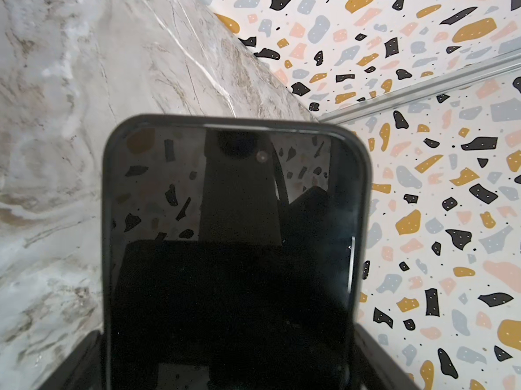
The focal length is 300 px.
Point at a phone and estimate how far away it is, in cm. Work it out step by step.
Location: (232, 265)
Edge pixels: (102, 270), (360, 273)
Size in pixels = √((360 − 102)² + (273 − 270)²) = 258 px
Actual size ≈ 7.1 cm
Distance from the camera = focal length × actual size ÷ size in pixels = 300 × 7.1 ÷ 258 = 8.3 cm
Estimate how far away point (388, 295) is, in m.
0.675
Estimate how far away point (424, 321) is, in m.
0.630
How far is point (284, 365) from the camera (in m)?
0.085
